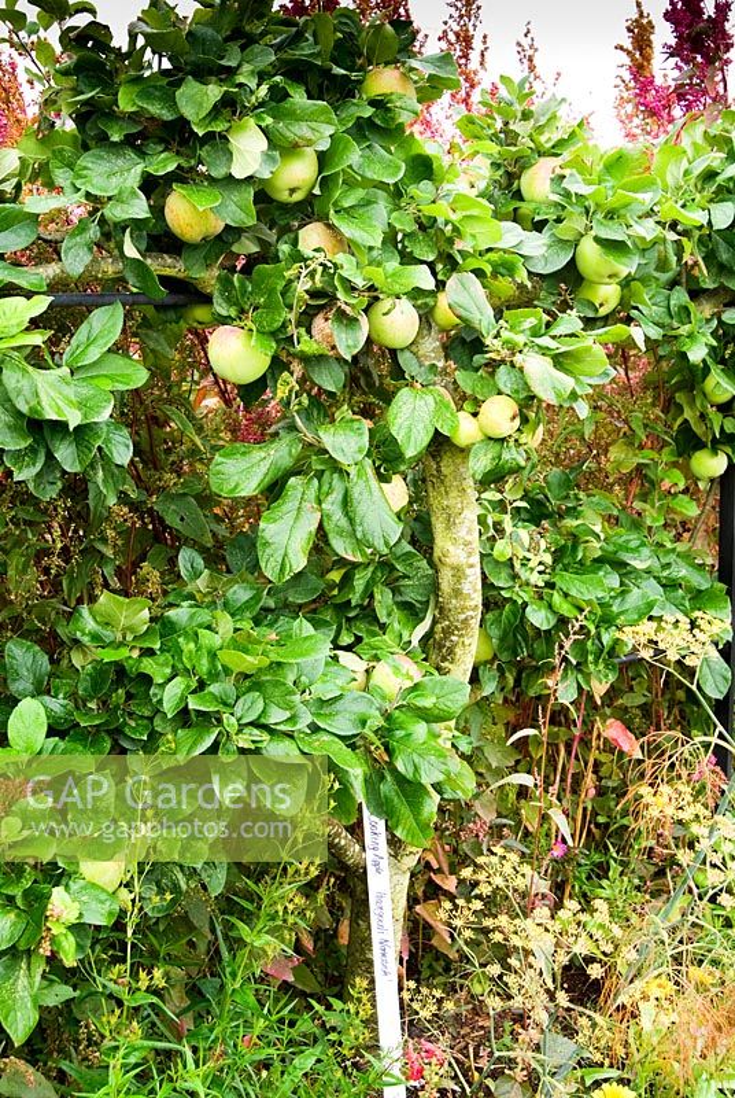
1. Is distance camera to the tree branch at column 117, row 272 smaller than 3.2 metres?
Yes
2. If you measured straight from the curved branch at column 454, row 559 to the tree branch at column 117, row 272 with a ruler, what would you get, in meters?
0.58 metres
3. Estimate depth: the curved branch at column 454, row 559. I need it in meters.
2.10 metres
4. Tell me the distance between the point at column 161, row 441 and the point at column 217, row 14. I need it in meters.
0.66 metres
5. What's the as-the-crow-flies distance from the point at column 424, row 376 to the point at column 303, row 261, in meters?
0.24 metres
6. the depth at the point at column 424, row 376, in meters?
1.95 metres
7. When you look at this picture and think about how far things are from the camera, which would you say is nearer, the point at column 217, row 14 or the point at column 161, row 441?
The point at column 217, row 14
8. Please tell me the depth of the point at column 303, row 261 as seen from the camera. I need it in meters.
1.79 metres
